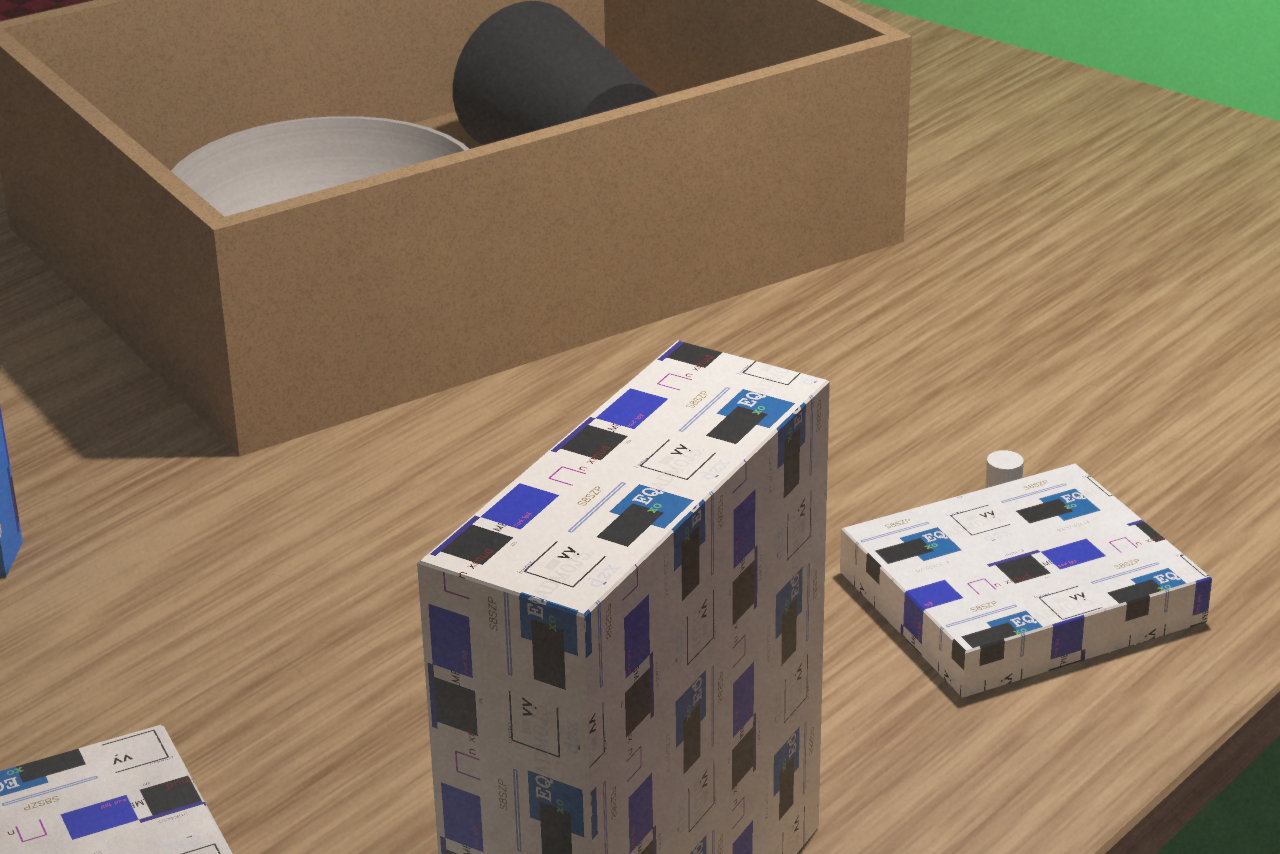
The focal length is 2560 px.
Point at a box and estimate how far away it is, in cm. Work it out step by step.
Pixel: (1023, 578)
Opposite edges: (885, 617), (1164, 538)
Size in pixels = sqrt((1164 - 885)^2 + (617 - 538)^2) = 290 px
True size: about 12.7 cm
Distance from the camera = focal length * true size / size in pixels = 2560 * 12.7 / 290 = 112.1 cm
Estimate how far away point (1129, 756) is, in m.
1.011
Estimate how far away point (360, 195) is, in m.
1.193
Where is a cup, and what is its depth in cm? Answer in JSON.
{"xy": [536, 74], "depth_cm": 141.6}
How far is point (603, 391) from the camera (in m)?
1.266
